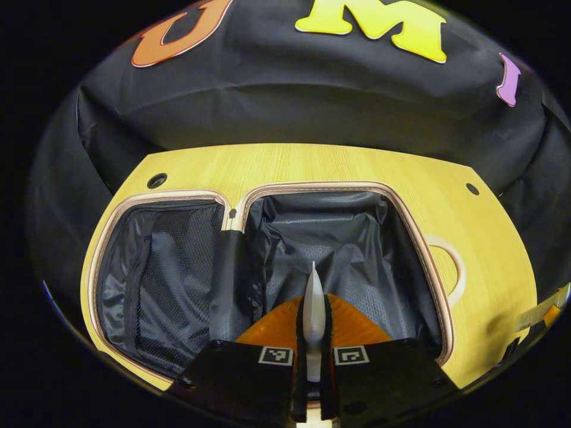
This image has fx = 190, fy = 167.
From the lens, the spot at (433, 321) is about 12.1 centimeters away.
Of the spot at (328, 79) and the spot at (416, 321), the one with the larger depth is the spot at (328, 79).
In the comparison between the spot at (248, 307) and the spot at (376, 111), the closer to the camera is the spot at (248, 307).
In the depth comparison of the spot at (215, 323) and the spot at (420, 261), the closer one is the spot at (215, 323).
